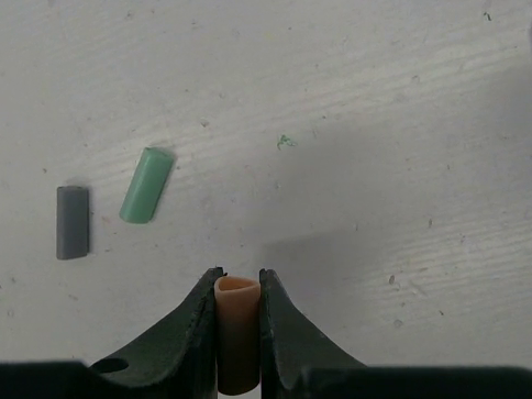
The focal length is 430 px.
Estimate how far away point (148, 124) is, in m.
0.18
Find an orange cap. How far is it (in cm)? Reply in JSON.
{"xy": [236, 332], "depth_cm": 11.4}
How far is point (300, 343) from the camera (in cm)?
8.4
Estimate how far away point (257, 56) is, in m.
0.17
